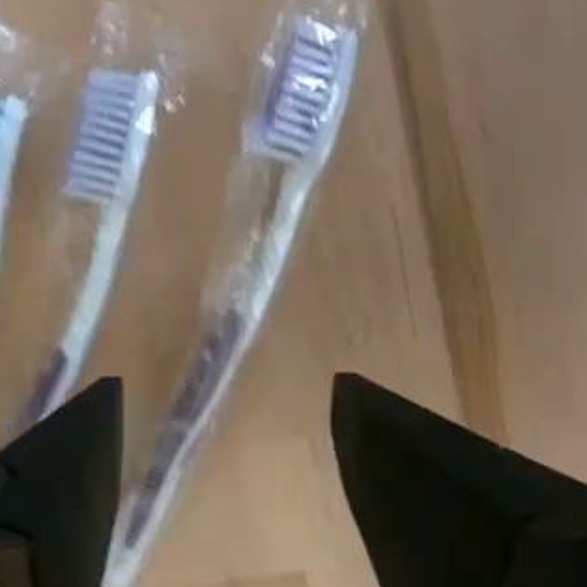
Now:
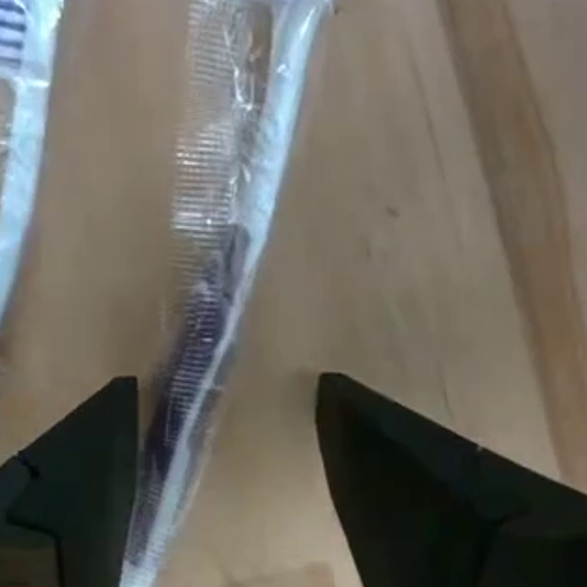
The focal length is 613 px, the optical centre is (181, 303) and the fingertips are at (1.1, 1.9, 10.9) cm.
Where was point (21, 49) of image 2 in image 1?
[114, 187]
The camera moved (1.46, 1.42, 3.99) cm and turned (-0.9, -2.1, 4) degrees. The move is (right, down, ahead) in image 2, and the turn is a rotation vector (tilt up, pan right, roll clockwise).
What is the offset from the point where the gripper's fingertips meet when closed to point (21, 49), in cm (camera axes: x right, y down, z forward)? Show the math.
In image 1: (114, 187)
Lens distortion: small
Without the rotation = (114, 187) rotated by (0.9, 2.1, -4) degrees = (128, 182)
Disparity in y = 182 - 49 = 133 px
Pixels from centre = 182 - 303 = -121 px
Depth = (focal length × move down - pixels from centre × move ahead) / disparity = (613 × 1.42 - (-121) × 3.99) / 133 = (870.46 - (-482.79)) / 133 = 1353.25 / 133 = 10.2 cm
Right of the camera = (x - centre x) × depth / focal length = (21 - 181) × 10.2 / 613 = -2.7 cm
Down from the camera = (y - centre y) × depth / focal length = (49 - 303) × 10.2 / 613 = -4.2 cm
From the fingertips = (right, down, depth) - fingertips = (-2.7, -4.2, 10.2) - (1.1, 1.9, 10.9) = (-3.8, -6.1, -0.7) cm
Between the fingers? no
